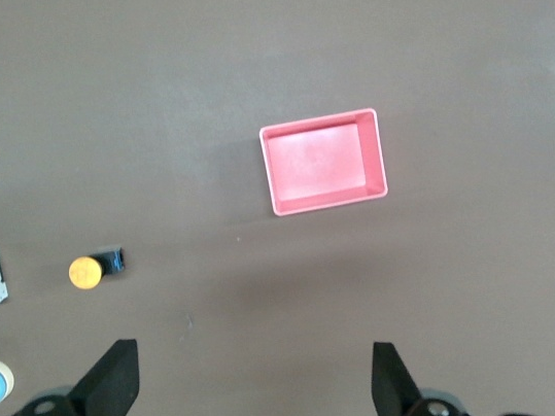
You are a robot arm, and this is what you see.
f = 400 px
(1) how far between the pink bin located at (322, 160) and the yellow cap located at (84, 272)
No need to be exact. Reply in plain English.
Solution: The distance separating the pink bin located at (322, 160) and the yellow cap located at (84, 272) is roughly 13 in.
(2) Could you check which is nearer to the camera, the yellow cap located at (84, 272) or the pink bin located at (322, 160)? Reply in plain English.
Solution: Of the yellow cap located at (84, 272) and the pink bin located at (322, 160), the camera is closer to the yellow cap.
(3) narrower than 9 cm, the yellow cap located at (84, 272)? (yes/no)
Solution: Yes
